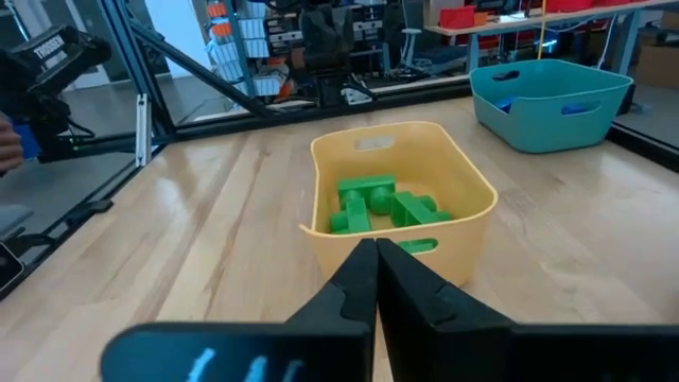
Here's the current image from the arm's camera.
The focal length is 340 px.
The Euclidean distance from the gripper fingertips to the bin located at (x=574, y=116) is 40.9 cm.
